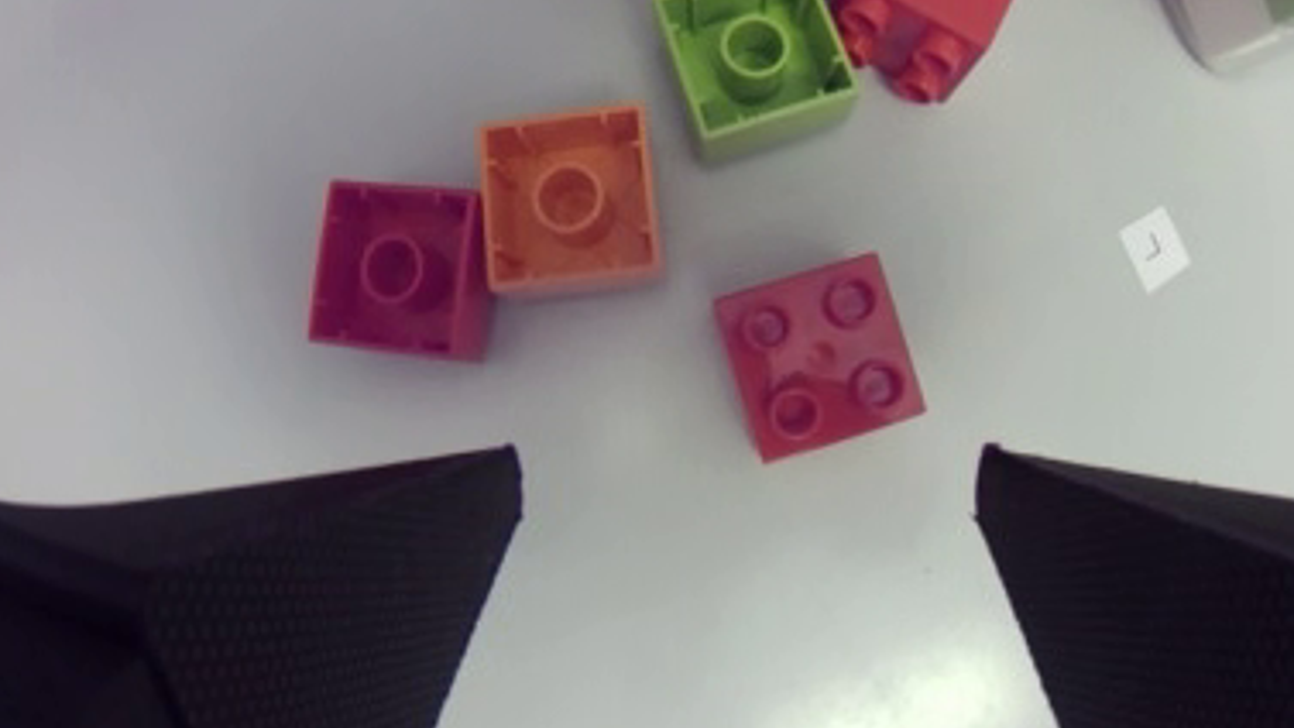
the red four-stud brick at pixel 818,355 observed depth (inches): 6
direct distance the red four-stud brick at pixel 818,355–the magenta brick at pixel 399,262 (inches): 3
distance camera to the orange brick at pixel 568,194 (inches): 6
